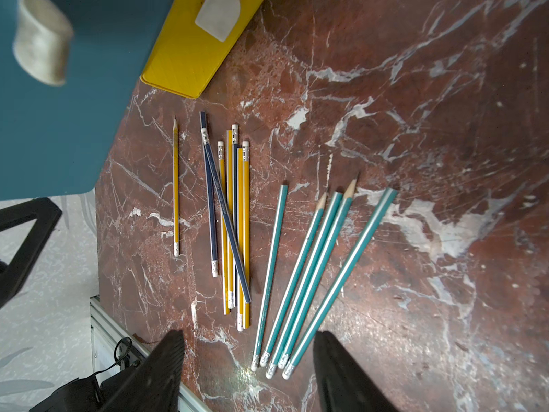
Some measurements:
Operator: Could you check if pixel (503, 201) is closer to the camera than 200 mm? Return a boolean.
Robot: true
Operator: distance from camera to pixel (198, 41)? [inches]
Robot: 8.5 in
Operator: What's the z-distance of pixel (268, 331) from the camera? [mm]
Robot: 241 mm
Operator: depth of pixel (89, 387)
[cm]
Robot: 33.3 cm
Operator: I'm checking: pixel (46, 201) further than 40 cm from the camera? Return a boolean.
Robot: false
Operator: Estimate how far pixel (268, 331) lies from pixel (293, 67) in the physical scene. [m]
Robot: 0.240 m
